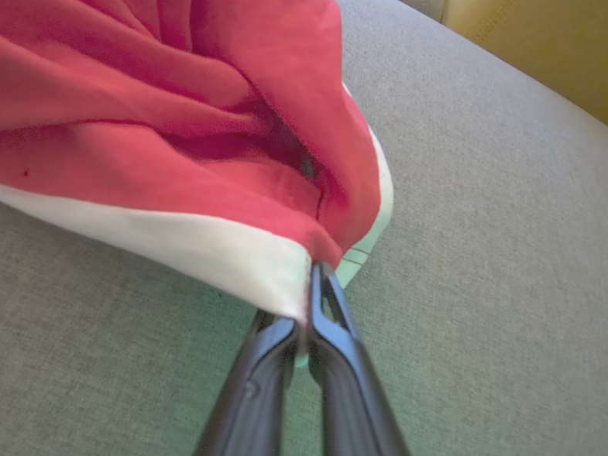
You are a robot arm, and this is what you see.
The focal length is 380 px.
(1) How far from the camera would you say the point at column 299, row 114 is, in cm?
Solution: About 14.2 centimetres.
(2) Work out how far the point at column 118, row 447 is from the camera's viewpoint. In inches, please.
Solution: About 4.8 inches.
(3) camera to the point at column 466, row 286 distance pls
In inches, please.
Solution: About 8.2 inches.
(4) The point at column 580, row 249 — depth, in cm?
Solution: About 27.4 centimetres.
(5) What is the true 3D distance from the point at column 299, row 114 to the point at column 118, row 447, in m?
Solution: About 0.131 metres.
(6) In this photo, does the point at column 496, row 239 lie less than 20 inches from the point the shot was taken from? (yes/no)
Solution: Yes.
